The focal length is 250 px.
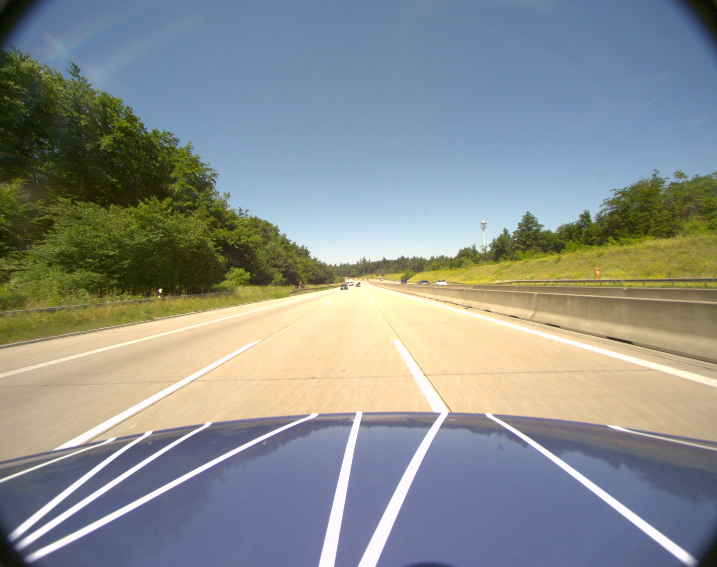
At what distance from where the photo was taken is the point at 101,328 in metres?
10.1

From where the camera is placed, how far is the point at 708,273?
22.0 meters

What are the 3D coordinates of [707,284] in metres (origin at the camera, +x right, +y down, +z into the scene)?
(25.08, -0.15, 18.17)

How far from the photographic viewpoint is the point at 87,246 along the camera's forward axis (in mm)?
14404

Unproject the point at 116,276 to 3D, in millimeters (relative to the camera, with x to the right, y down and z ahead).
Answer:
(-14493, -556, 14971)

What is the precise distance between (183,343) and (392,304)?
12932 mm

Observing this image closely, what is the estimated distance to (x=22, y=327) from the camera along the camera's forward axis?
8.31 m

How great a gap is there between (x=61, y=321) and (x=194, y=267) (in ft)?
42.8

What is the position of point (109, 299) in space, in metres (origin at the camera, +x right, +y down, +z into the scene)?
(-13.23, 0.71, 13.30)

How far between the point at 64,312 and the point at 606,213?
366ft

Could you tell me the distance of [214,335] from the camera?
8782mm

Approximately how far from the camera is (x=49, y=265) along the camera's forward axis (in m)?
13.9

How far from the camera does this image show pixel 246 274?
33.7 metres

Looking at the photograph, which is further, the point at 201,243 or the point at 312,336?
the point at 201,243

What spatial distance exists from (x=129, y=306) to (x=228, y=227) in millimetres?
30618

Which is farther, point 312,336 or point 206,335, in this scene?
point 206,335

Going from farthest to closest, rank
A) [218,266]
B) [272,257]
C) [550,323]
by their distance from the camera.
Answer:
[272,257] → [218,266] → [550,323]

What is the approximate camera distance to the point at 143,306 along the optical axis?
1372cm

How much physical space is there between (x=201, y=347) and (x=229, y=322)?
500 centimetres

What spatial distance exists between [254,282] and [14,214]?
2701 cm

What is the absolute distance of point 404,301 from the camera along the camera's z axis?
20942 millimetres

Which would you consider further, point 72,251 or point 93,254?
point 93,254

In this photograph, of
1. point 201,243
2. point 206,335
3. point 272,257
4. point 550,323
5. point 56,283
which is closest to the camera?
point 550,323
